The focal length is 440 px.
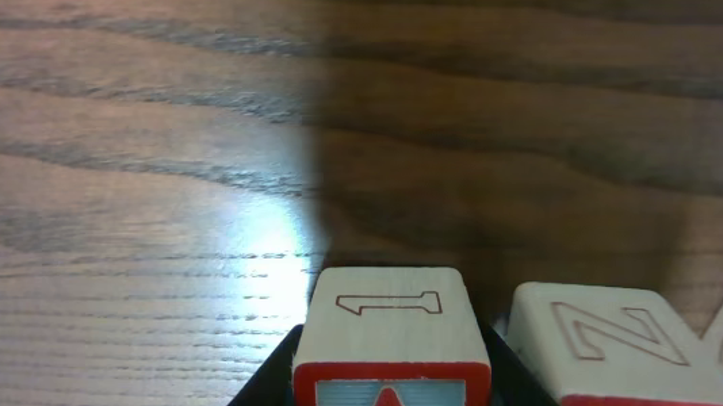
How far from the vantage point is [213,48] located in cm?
7.9

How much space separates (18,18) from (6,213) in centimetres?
4.2

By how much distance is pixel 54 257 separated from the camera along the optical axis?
3.95 inches

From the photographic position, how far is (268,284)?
0.317 feet

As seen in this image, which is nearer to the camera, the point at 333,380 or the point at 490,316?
the point at 333,380

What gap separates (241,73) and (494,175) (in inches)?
1.97

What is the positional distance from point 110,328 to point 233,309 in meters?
0.032

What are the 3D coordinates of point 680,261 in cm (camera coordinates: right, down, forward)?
(6.4, 1.2, 8.4)

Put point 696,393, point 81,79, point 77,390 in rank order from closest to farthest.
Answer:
point 696,393, point 81,79, point 77,390

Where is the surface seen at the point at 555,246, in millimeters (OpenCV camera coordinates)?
(39, 9, 86)

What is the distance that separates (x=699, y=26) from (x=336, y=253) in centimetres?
7.6

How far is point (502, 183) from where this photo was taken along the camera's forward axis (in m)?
0.082

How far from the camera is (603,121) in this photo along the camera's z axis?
0.248 feet

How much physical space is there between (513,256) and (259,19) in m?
0.065

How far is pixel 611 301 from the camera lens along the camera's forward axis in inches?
3.28

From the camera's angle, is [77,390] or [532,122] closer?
[532,122]

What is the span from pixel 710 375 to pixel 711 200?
32 millimetres

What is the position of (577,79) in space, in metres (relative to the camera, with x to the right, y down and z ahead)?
(0.037, -0.021, 0.073)

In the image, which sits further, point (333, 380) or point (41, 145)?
point (41, 145)

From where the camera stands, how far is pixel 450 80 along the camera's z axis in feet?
0.249

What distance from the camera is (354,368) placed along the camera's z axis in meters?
0.066

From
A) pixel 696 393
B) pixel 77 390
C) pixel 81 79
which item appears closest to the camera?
pixel 696 393

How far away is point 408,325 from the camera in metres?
0.073
